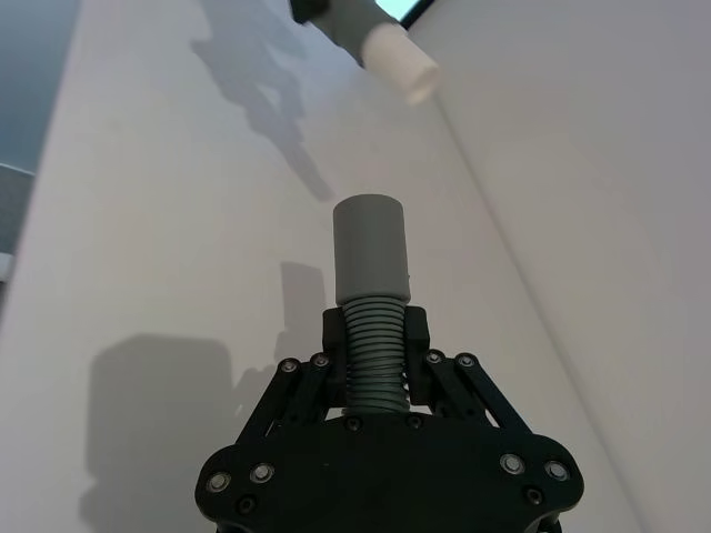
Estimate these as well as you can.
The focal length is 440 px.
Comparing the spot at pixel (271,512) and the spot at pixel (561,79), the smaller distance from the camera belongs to the spot at pixel (271,512).
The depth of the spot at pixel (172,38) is 30.4 cm.
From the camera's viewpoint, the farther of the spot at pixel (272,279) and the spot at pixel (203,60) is the spot at pixel (203,60).
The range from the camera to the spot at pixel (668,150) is 45.2 cm.
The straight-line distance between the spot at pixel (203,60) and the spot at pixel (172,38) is 2.4 cm.
